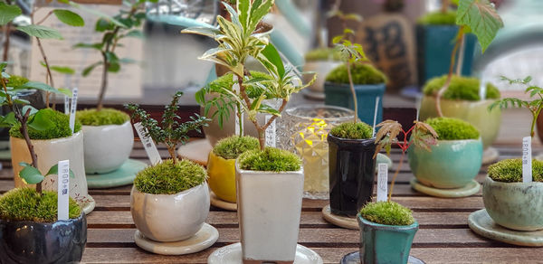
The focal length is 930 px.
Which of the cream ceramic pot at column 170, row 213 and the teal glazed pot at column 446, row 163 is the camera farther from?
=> The teal glazed pot
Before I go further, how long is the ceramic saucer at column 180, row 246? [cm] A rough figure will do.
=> 9 centimeters
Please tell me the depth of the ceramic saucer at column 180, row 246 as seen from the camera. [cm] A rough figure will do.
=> 101 centimeters
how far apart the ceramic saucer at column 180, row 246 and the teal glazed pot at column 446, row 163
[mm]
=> 378 millimeters
